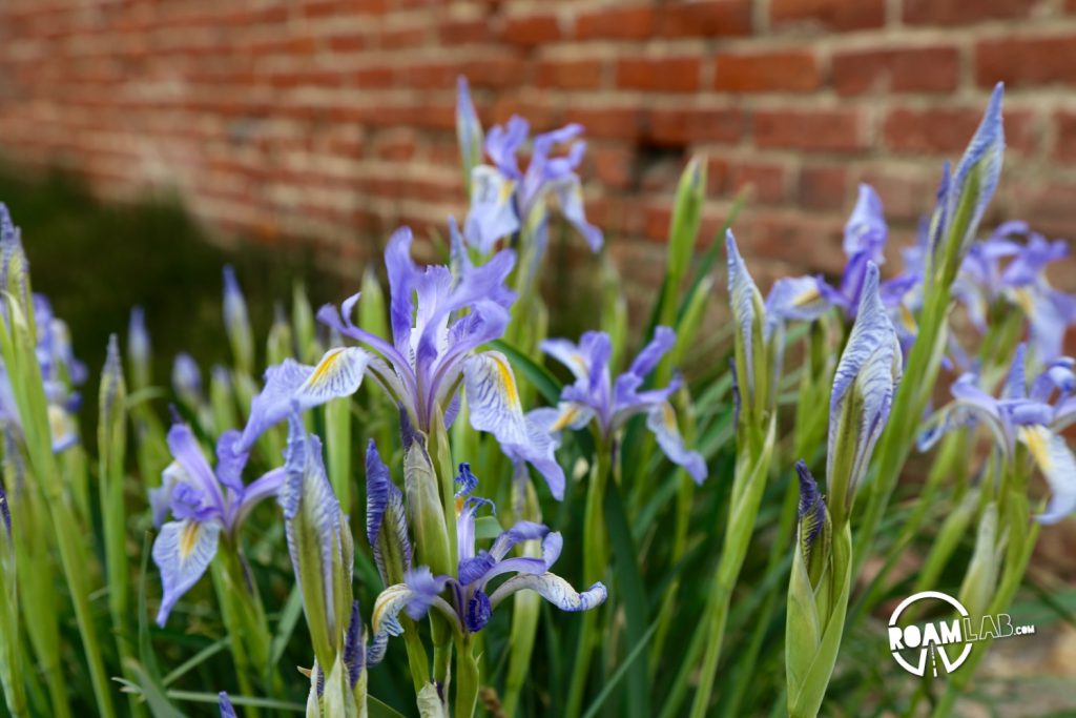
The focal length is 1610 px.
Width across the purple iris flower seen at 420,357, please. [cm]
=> 6.4 cm
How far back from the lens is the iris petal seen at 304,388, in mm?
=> 445 mm
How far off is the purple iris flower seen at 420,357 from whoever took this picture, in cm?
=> 43.9 cm
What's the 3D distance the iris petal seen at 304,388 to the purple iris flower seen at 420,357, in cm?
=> 3.5 cm
